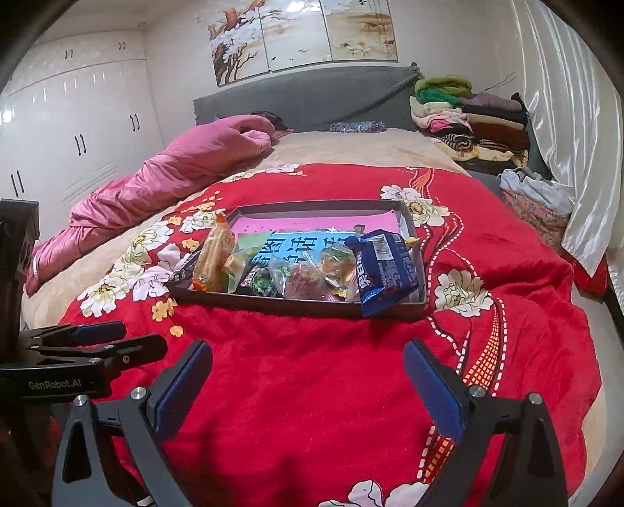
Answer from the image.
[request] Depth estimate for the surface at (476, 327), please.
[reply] 7 inches
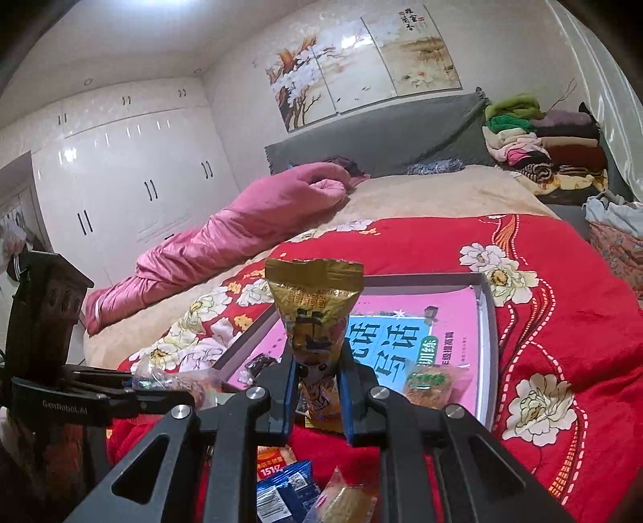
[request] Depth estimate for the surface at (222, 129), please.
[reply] 100 inches
